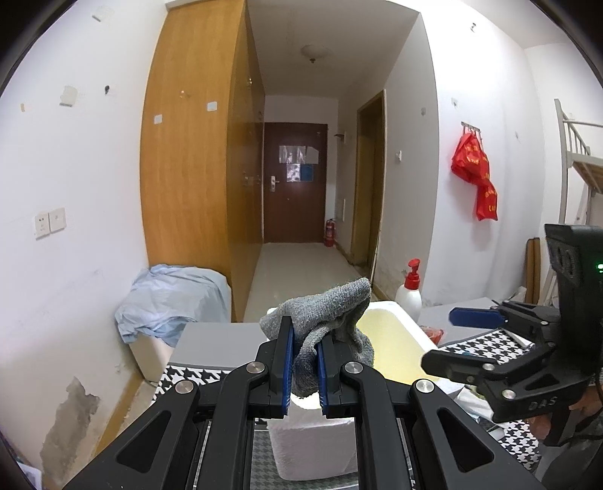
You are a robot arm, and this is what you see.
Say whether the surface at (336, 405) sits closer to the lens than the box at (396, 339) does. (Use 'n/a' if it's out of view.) yes
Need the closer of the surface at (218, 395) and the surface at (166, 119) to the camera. the surface at (218, 395)
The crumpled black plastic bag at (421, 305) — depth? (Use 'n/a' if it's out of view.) n/a
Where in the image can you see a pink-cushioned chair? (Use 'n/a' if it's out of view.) n/a
